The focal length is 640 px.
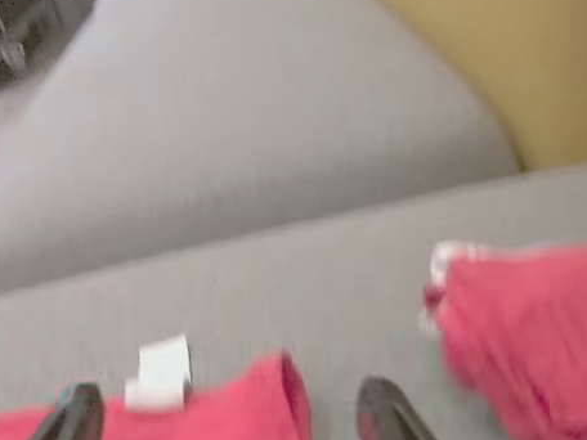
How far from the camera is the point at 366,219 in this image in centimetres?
41.7

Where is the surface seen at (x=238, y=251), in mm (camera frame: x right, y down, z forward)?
(-34, 20, 401)

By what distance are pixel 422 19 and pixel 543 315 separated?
0.75m

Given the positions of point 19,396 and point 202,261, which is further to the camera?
point 202,261

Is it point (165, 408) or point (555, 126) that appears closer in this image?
point (165, 408)

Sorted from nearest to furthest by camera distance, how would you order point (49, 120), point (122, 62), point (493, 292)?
point (493, 292) < point (49, 120) < point (122, 62)

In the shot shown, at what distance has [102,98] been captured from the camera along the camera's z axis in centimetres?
77.6

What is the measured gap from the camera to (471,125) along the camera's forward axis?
607mm

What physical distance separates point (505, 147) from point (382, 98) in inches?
4.74

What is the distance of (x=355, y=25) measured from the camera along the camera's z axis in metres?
0.86

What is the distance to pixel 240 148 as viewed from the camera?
0.60m

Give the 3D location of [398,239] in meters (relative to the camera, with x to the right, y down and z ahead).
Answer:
(0.060, 0.013, 0.382)

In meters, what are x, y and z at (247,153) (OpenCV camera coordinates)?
(-0.042, -0.058, 0.594)

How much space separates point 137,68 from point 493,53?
17.28 inches

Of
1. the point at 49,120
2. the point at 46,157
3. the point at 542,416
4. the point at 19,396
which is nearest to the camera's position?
the point at 542,416

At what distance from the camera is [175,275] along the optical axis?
0.38 metres

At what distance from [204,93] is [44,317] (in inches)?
15.75

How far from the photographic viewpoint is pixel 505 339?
0.724ft

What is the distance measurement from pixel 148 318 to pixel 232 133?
1.015ft

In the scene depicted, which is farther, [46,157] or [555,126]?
[46,157]

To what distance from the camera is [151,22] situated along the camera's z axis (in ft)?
3.57

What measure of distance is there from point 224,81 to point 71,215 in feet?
0.82

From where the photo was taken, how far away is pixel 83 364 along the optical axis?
0.31 metres
